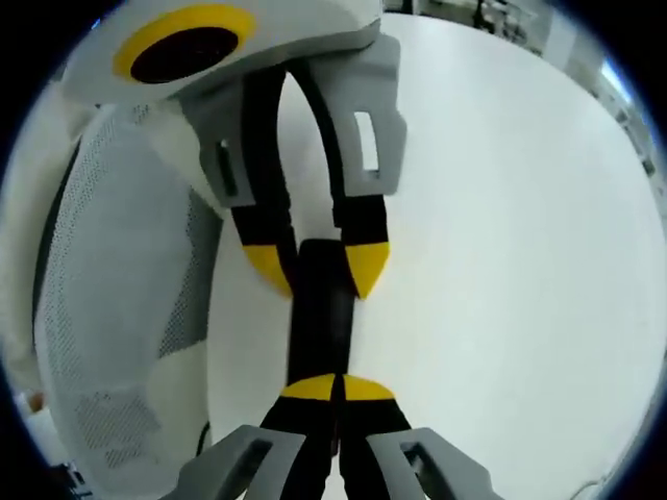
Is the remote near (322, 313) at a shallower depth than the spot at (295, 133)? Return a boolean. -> true
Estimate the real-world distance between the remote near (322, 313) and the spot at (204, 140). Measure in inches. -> ~4.4 in
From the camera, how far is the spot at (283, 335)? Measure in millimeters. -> ~146 mm
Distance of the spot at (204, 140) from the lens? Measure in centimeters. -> ~7.3 cm
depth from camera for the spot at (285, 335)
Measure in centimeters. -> ~14.6 cm
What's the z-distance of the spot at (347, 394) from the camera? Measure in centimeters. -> ~8.1 cm
